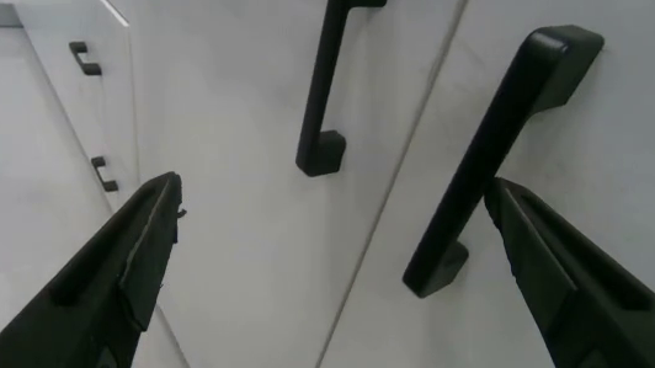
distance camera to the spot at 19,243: 0.796m
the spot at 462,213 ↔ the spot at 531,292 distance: 0.039m
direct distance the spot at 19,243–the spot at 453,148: 0.955m
